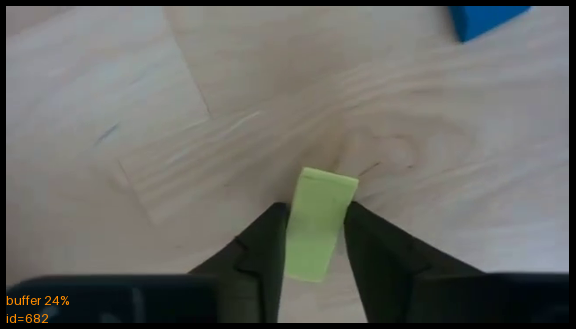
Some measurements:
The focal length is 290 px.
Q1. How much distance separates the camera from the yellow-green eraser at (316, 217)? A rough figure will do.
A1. ~96mm

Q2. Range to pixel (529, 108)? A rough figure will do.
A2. ~95mm

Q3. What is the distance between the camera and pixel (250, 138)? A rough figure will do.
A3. ~100mm

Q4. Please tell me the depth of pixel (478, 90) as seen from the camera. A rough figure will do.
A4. ~93mm

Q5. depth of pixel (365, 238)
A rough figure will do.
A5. ~83mm

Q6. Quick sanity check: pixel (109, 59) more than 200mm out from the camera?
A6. no

